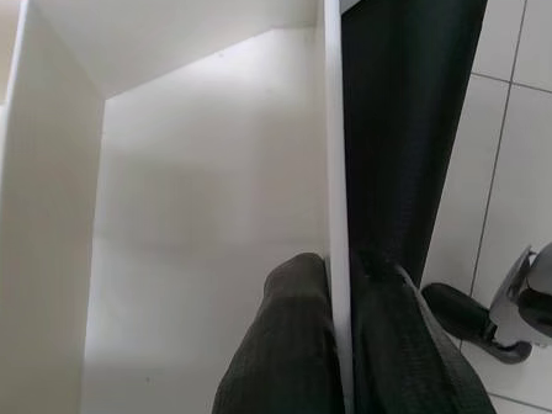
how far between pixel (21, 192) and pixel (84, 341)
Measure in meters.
about 0.04 meters
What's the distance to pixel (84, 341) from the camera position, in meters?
about 0.13 meters
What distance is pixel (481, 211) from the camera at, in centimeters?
about 82 centimeters
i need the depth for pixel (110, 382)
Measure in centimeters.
about 12 centimeters
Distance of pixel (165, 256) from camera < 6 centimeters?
no
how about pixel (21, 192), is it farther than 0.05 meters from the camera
yes
